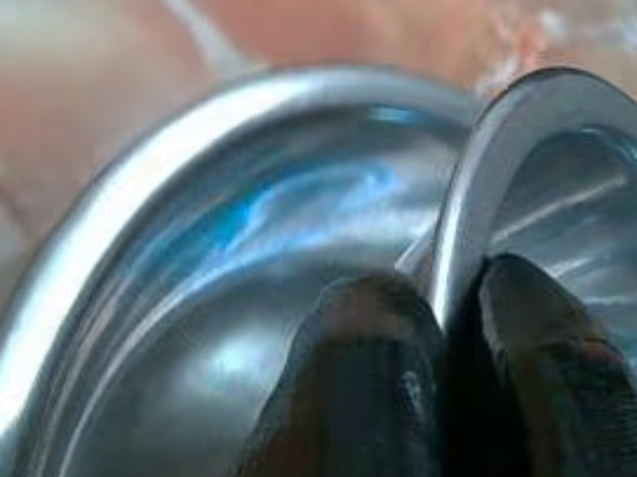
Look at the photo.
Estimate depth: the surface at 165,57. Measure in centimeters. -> 19.6 cm
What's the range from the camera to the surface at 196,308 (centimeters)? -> 16.8 cm
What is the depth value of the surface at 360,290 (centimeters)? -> 8.3 cm
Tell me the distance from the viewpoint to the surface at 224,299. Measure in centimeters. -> 17.1 cm
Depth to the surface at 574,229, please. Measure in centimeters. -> 15.8 cm
